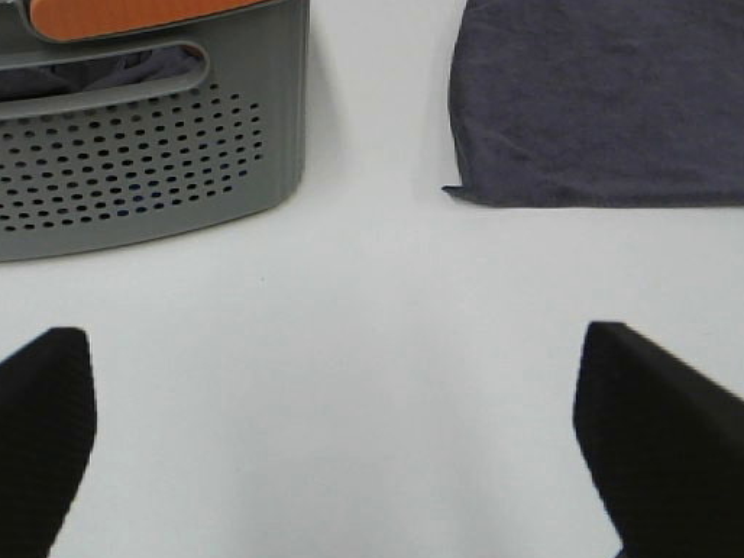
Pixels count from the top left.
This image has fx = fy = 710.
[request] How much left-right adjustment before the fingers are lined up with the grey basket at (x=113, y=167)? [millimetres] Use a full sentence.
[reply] The sideways correction needed to align the end effector with the grey basket at (x=113, y=167) is 116 mm left.
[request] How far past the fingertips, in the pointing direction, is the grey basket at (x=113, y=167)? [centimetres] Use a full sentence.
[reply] Counting only the direction the gripper points, the grey basket at (x=113, y=167) is ahead of the jaw tips by 26.8 cm.
